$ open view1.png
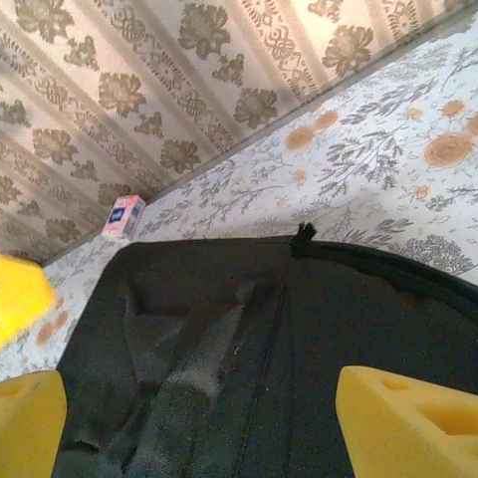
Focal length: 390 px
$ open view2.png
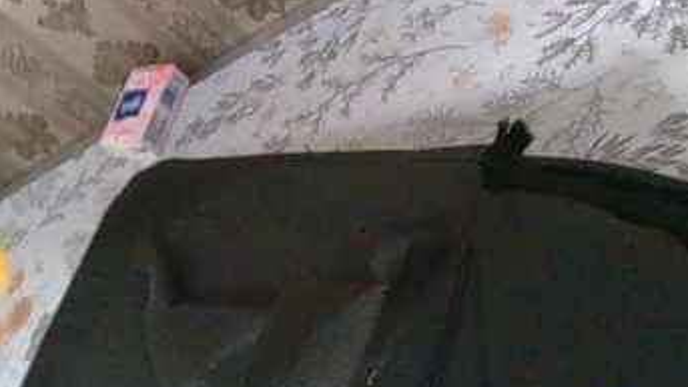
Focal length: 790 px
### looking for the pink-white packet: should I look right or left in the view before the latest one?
left

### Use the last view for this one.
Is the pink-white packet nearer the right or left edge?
left

